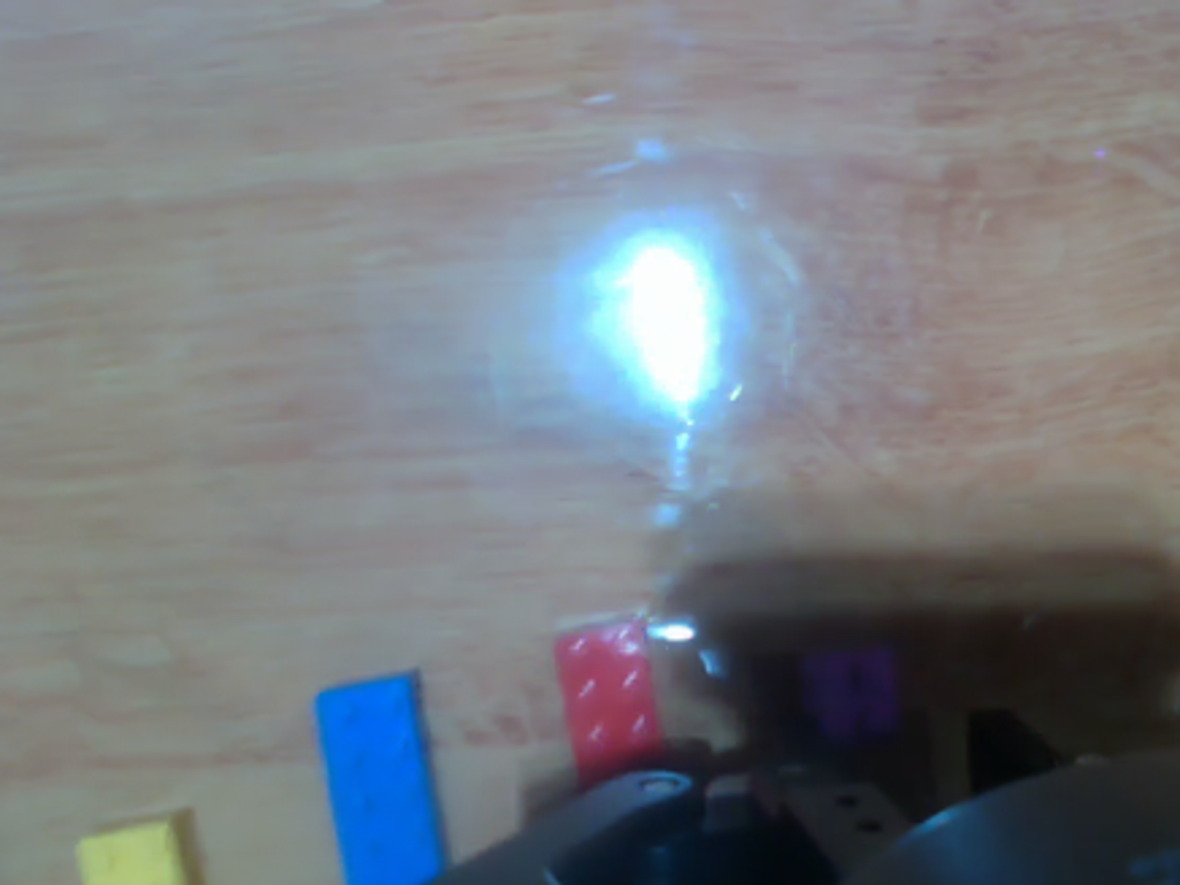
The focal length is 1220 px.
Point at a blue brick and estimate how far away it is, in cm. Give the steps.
Pixel: (366, 713)
Edge pixels: (331, 805), (432, 787)
Size in pixels = sqrt((432 - 331)**2 + (805 - 787)**2) = 103 px
Physical size ~ 1.8 cm
Depth = focal length * physical size / size in pixels = 1220 * 1.8 / 103 = 21.3 cm
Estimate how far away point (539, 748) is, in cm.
22.5
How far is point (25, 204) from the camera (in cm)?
22.1
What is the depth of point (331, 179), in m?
0.222
